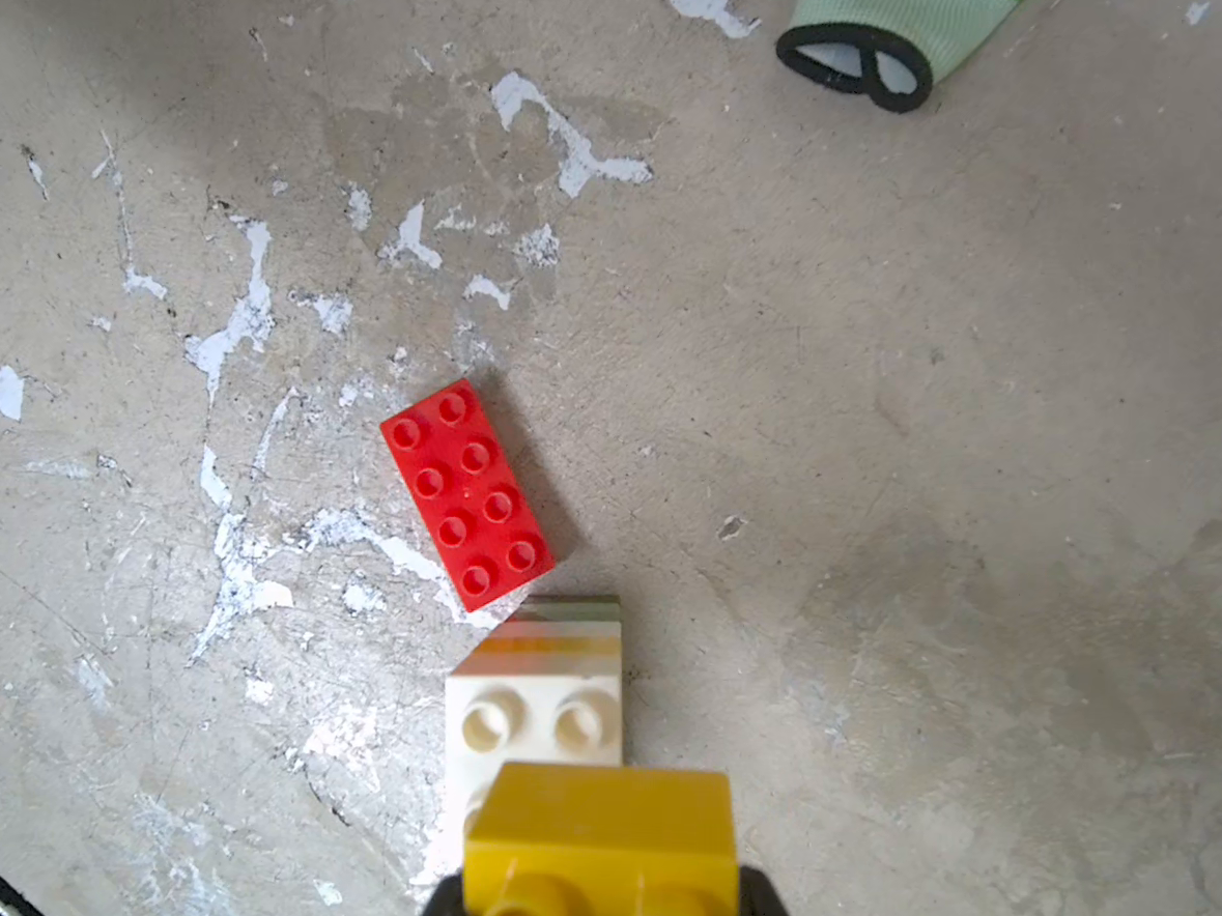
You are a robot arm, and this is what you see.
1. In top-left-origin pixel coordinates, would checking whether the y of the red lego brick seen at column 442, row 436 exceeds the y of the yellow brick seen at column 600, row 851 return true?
No
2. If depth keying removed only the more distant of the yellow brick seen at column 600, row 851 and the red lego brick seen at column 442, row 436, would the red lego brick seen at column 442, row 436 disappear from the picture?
Yes
